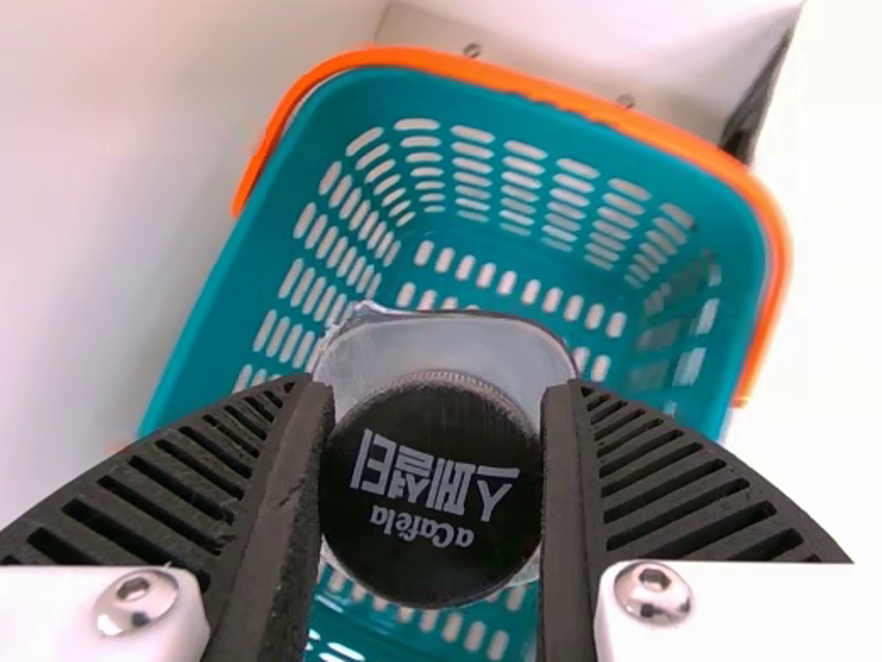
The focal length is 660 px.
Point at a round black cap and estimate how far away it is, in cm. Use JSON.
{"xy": [432, 464], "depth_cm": 10.9}
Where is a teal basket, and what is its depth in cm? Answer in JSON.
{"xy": [412, 188], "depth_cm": 47.7}
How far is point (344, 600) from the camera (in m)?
0.492
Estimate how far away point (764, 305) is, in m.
0.317
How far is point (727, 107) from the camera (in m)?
0.526
